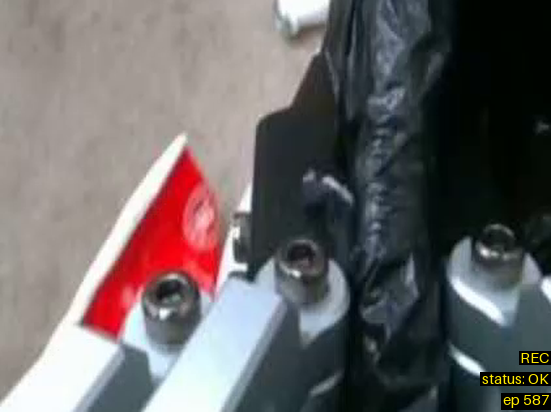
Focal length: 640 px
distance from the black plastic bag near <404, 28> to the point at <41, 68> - 612mm
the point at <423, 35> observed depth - 111mm
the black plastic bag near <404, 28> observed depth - 111mm
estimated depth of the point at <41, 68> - 657mm
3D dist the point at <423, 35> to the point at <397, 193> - 22mm
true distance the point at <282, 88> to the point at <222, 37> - 85mm
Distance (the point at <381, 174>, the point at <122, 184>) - 481mm
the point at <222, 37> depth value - 634mm
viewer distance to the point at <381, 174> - 108mm
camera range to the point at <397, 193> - 107mm
